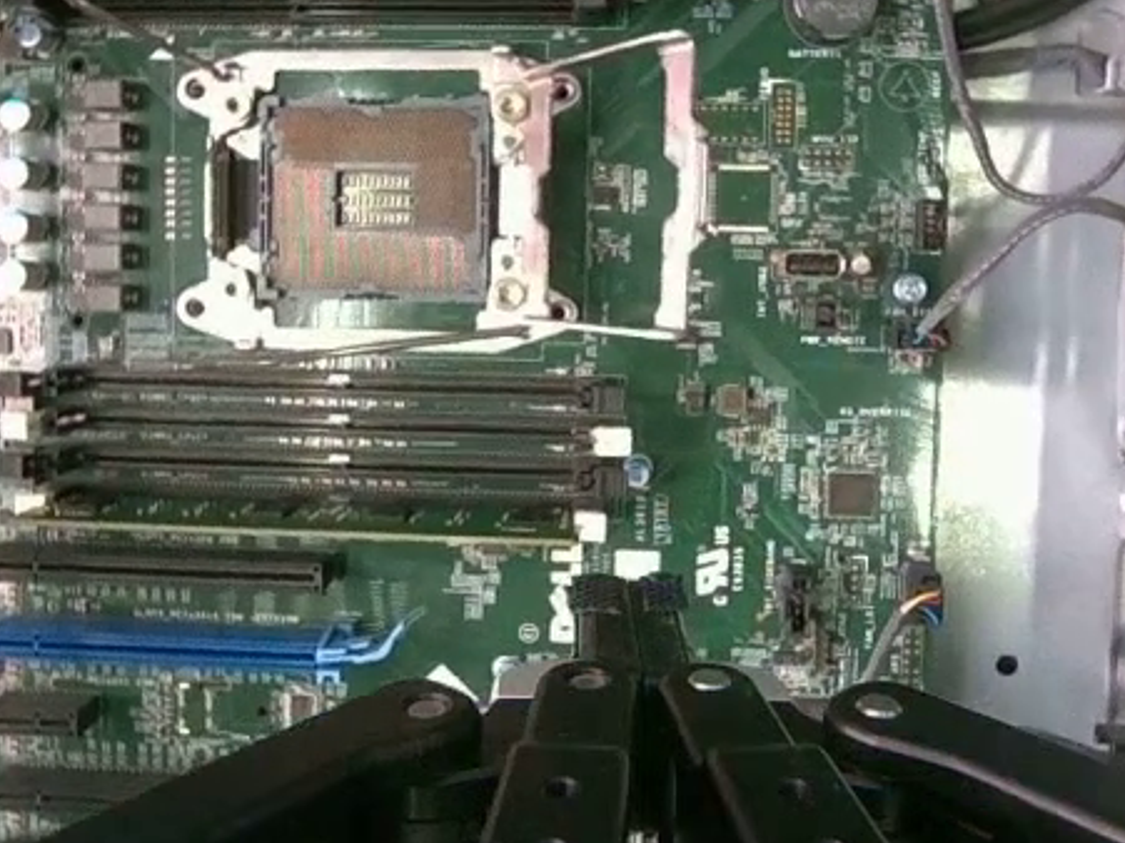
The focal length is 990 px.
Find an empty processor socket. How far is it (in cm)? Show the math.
Pixel: (375, 190)
Edge pixels: (265, 200), (487, 200)
Span in pixels = 487 - 265 = 222 px
Physical span: about 5.7 cm
Depth = focal length * physical span / span in pixels = 990 * 5.7 / 222 = 25.4 cm
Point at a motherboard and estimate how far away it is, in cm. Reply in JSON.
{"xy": [777, 325], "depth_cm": 24.7}
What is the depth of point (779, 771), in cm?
8.7
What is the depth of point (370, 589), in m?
0.26
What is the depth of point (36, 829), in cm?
26.3
